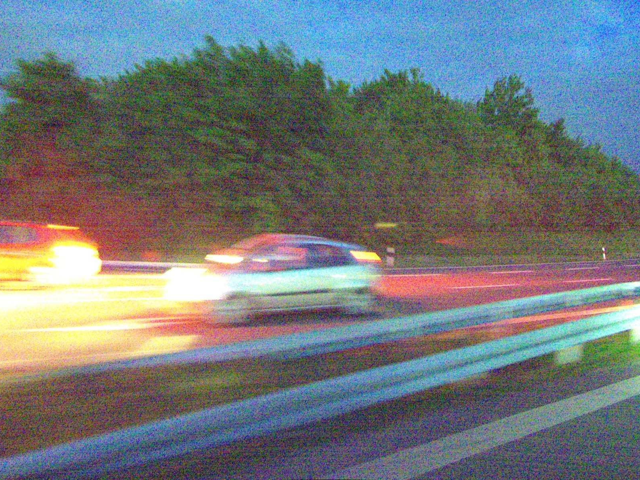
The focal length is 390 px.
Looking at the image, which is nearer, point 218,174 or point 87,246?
point 87,246

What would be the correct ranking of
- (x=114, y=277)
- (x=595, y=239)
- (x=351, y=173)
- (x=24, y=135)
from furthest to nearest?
(x=595, y=239)
(x=351, y=173)
(x=24, y=135)
(x=114, y=277)

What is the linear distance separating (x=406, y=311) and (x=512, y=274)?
11305mm

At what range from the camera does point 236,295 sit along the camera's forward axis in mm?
6431

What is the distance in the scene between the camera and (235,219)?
24385 millimetres

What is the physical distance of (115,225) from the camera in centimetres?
2193

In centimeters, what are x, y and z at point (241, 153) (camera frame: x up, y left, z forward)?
(593, 557, 2836)

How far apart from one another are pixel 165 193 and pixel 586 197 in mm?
43476

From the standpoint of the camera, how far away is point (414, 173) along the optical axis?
28.6m

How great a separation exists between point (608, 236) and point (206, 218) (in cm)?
3760

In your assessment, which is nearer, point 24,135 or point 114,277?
point 114,277

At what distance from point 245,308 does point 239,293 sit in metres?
0.26

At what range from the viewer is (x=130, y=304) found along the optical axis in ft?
25.9

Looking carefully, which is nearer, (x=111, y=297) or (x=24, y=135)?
(x=111, y=297)

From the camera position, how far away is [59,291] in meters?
8.89

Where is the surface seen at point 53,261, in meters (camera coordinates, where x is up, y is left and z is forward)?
(-0.44, 5.87, 8.83)

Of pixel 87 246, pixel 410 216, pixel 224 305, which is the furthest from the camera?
pixel 410 216

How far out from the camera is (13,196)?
85.3 feet

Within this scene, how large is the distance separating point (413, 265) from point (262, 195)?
9.71 meters

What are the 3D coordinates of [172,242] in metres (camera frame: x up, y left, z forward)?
(-0.16, 8.43, 22.73)

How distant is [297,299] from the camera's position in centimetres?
687

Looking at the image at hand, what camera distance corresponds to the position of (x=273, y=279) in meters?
6.68

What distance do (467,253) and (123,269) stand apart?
22.5 m
